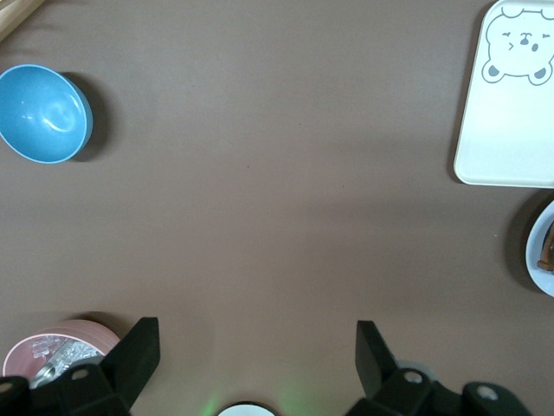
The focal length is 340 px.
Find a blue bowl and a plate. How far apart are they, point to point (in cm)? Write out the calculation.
Blue bowl: at (45, 112), depth ~ 49.7 cm
Plate: at (535, 236), depth ~ 53.8 cm
Offset in the image plane ~ 78.7 cm
Depth offset = 53.8 - 49.7 = 4.1 cm
Total distance = sqrt(offset in the image plane**2 + depth offset**2) = sqrt(78.7**2 + 4.1**2) = 78.8 cm
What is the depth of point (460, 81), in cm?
49.9
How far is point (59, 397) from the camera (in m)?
0.096
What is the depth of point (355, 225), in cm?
56.2
